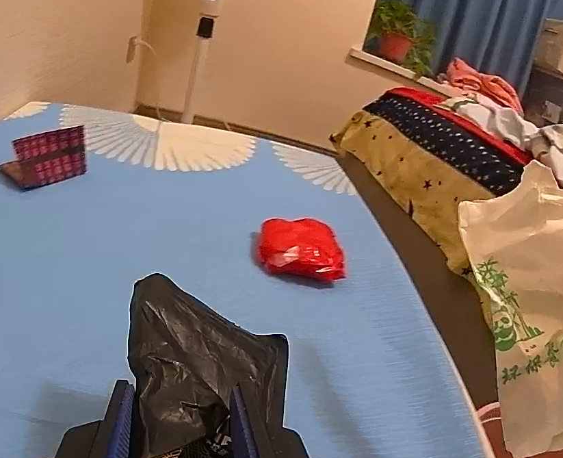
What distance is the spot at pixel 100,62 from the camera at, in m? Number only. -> 0.867
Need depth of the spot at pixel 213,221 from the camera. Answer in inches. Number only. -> 14.7
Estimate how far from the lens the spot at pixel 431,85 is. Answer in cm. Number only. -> 160.1
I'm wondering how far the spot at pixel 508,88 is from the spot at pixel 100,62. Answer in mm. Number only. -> 1713
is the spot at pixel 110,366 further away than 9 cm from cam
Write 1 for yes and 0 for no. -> 1
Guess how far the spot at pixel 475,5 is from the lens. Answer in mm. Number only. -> 1976
